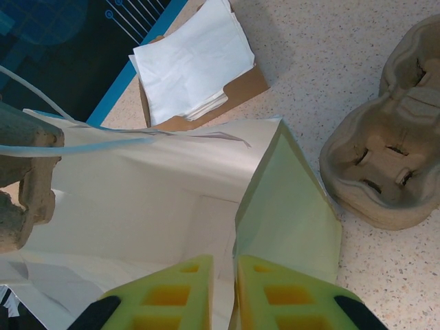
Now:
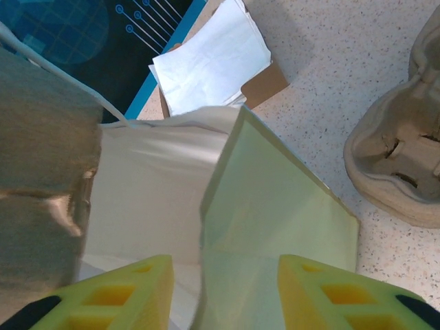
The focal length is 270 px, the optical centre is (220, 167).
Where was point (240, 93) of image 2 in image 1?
[222, 92]
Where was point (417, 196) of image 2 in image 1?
[381, 201]
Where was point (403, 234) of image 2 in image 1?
[366, 234]
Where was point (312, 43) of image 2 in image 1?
[293, 50]
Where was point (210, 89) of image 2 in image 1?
[192, 86]
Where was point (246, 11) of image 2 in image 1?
[231, 11]
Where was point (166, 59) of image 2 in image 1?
[147, 50]
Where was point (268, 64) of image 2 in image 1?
[251, 66]
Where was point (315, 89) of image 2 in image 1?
[294, 94]
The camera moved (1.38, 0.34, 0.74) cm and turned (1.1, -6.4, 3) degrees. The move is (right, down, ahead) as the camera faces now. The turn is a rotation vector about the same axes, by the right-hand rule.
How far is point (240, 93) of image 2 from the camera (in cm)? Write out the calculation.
Match in image 1: (222, 92)
Lens distortion: small
With the camera's turn undone = (222, 92) rotated by (-1.1, 6.4, -3) degrees = (248, 96)
Parallax in x = 248 − 240 = 8 px, too small to triangulate
Estimated depth ≈ 41.3 cm
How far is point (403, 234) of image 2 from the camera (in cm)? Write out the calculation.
Match in image 1: (366, 234)
Lens distortion: small
With the camera's turn undone = (366, 234) rotated by (-1.1, 6.4, -3) degrees = (412, 235)
Parallax in x = 412 − 403 = 9 px, too small to triangulate
Estimated depth ≈ 27.7 cm
